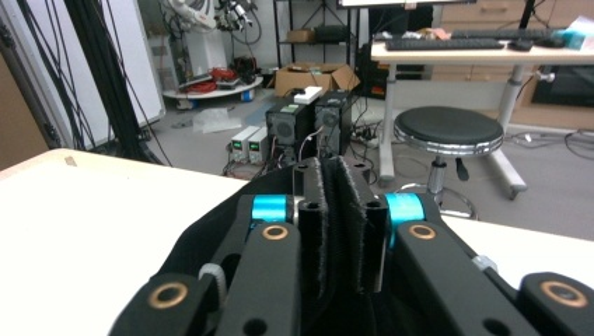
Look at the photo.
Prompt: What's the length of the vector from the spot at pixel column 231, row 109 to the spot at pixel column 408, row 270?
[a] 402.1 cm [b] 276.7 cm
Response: b

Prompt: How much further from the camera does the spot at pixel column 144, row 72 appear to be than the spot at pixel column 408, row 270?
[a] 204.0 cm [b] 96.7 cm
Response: a

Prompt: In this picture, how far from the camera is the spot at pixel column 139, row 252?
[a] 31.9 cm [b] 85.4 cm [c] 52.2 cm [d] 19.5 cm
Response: a

